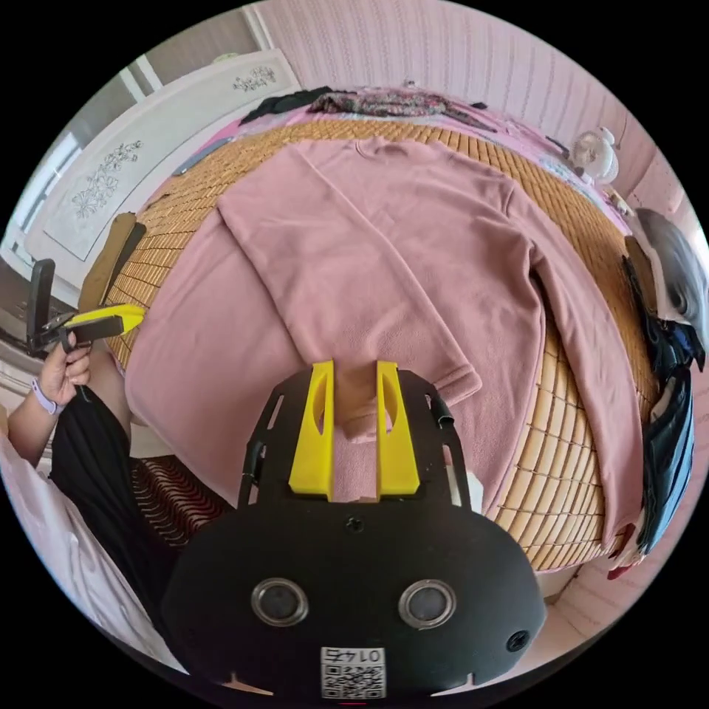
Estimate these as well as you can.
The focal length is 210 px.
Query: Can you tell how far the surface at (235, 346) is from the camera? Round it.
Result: 19 centimetres from the camera.
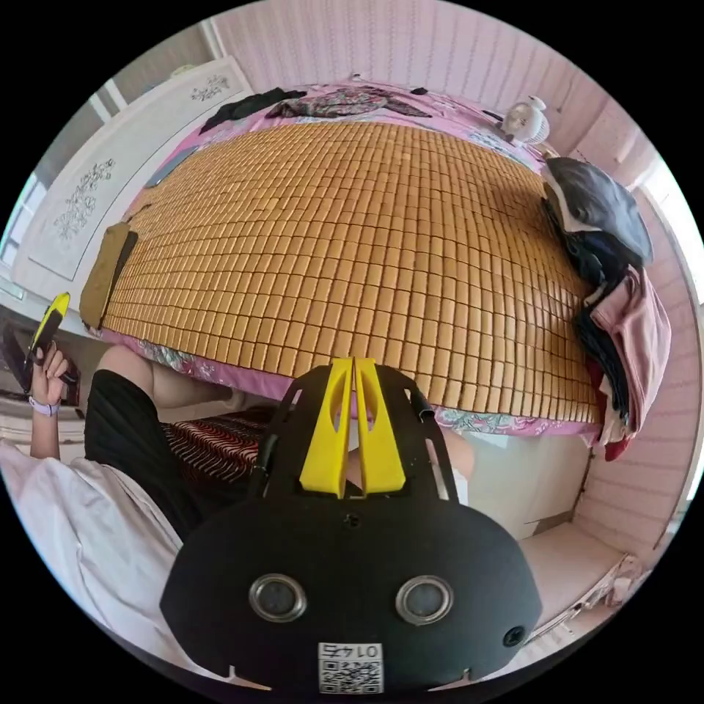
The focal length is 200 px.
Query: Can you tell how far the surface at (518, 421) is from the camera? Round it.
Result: 26 centimetres from the camera.
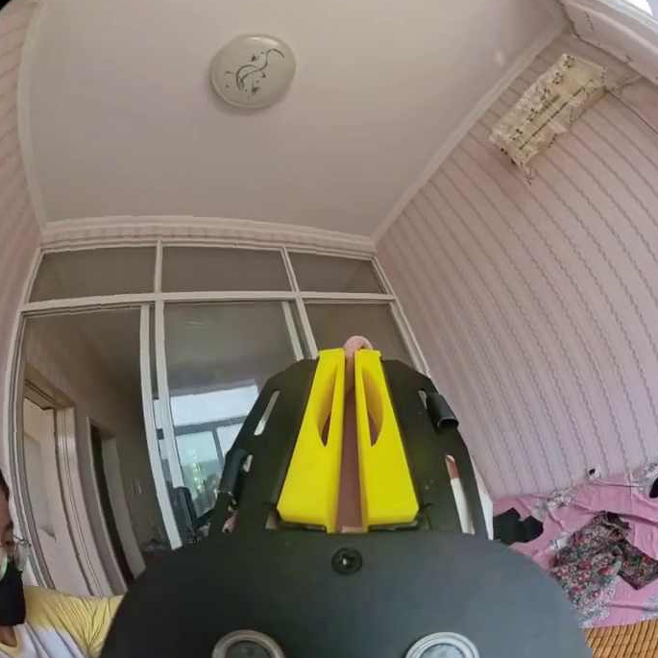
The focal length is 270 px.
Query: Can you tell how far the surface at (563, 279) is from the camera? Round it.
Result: 122 centimetres from the camera.
